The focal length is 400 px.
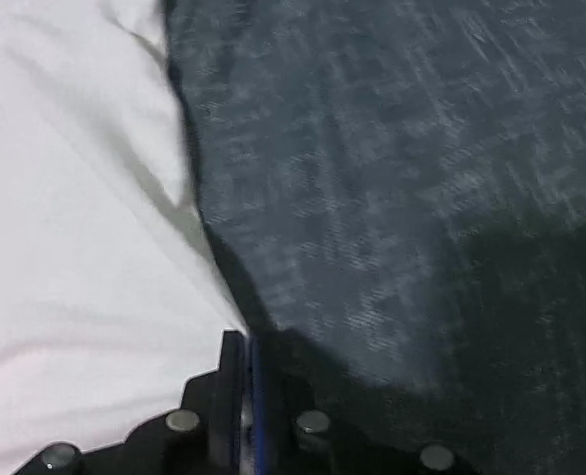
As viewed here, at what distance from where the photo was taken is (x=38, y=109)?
0.655ft

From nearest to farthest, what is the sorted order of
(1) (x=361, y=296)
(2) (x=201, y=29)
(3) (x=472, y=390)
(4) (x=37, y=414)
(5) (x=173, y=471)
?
(5) (x=173, y=471) < (3) (x=472, y=390) < (1) (x=361, y=296) < (4) (x=37, y=414) < (2) (x=201, y=29)

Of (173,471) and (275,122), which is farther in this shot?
(275,122)

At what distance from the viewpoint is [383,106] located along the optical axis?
14.1 centimetres

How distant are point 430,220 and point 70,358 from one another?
157 millimetres

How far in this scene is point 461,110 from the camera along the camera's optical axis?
12.9 centimetres

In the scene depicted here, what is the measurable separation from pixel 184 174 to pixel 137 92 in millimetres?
56

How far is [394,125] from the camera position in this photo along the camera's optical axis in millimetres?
138

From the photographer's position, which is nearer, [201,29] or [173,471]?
[173,471]

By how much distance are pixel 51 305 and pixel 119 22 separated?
0.166m

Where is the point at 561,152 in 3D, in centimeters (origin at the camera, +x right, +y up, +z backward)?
(9.4, 2.9, -11.2)

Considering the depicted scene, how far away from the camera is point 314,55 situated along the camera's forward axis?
0.521ft

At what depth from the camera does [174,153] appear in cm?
16.1

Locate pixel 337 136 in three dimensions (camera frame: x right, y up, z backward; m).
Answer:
(0.017, 0.038, -0.145)

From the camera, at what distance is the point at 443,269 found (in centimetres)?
11.9

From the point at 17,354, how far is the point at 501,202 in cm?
22.5

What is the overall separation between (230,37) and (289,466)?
0.608ft

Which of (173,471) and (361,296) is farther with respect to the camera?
(361,296)

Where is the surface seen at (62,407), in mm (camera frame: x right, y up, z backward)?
(-102, -78, -145)

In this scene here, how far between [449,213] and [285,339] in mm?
70

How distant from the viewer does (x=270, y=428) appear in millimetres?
79

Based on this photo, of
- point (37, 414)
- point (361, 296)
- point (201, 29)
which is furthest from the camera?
point (201, 29)

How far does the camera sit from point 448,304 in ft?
0.381
